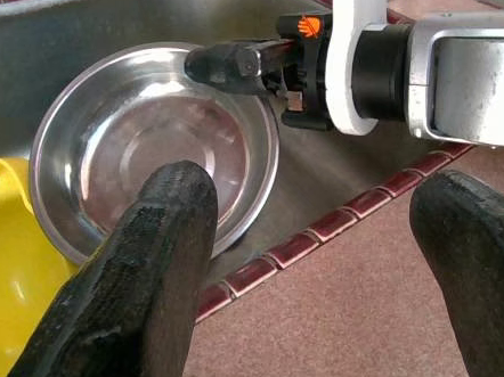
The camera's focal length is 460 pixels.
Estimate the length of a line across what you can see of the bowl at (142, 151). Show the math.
Actual size ~ 14.6 cm
Endpoints: (31, 158), (278, 144)
Size in the image = sqrt((278 - 31)**2 + (158 - 144)**2) = 247 px
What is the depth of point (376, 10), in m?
0.224
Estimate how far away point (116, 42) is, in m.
0.418
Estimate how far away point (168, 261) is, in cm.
6.7
